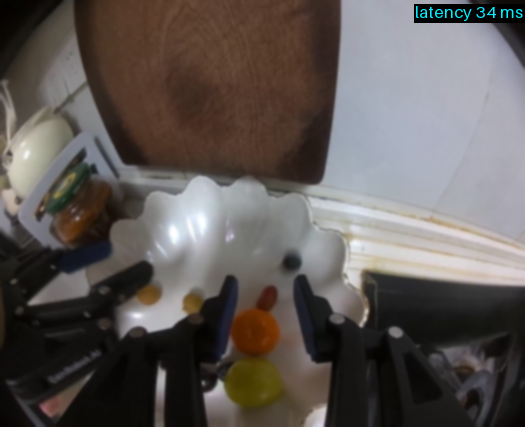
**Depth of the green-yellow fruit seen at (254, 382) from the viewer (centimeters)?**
11.7 cm

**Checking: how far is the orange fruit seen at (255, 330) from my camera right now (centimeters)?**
15.4 cm

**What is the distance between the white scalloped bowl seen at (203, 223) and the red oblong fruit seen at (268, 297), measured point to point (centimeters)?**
11.9 cm

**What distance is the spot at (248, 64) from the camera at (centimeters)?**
10.5 cm

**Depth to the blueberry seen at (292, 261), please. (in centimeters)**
21.6 cm

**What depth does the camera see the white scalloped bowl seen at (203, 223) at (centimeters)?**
24.1 cm

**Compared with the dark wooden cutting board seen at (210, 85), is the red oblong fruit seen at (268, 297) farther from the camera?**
yes

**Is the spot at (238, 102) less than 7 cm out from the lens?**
no

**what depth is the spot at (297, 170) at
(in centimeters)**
16.7 cm

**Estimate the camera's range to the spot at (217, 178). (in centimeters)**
24.2 cm

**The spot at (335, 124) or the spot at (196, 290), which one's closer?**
the spot at (335, 124)

